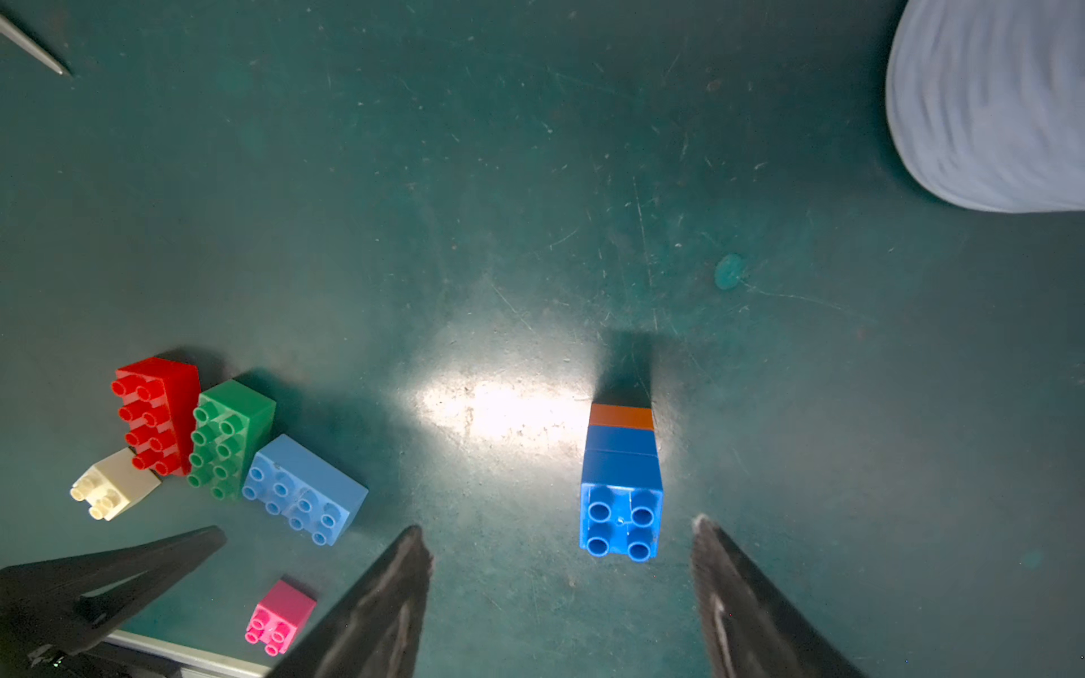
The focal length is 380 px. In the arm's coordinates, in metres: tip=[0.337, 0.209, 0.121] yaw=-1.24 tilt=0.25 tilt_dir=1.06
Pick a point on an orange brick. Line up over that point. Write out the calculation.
Orange brick: at (608, 415)
Spot straight below the gripper: (582, 377)
Error right in the image ≈ 0.014 m
Error up in the image ≈ -0.014 m
Image right, in the arm's axes = (cos(yaw), sin(yaw)) = (cos(-1.24), sin(-1.24)) = (0.325, -0.946)
Image up, in the arm's axes = (-sin(yaw), cos(yaw)) = (0.946, 0.325)
Move = error right × image right + error up × image up = 0.014 × (0.325, -0.946) + (-0.014) × (0.946, 0.325) = (-0.009, -0.018) m
Goal = tip + move = (0.337, 0.209) + (-0.009, -0.018) = (0.328, 0.191) m
Length of the move = √((-0.009)² + (-0.018)²) = 0.02012 m
Lined up already (within 0.02 m)? 0.02012 ≥ 0.02, so no
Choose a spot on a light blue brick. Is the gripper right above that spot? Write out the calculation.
Light blue brick: at (303, 490)
Spot straight below the gripper: (582, 377)
Error right in the image ≈ -0.165 m
Error up in the image ≈ -0.073 m
Image right, in the arm's axes = (cos(yaw), sin(yaw)) = (cos(-1.24), sin(-1.24)) = (0.325, -0.946)
Image up, in the arm's axes = (-sin(yaw), cos(yaw)) = (0.946, 0.325)
Move = error right × image right + error up × image up = -0.165 × (0.325, -0.946) + (-0.073) × (0.946, 0.325) = (-0.123, 0.132) m
Goal = tip + move = (0.337, 0.209) + (-0.123, 0.132) = (0.214, 0.341) m
Length of the move = √((-0.123)² + 0.132²) = 0.180 m
Lined up (within 0.02 m)? 0.180 ≥ 0.02, so no
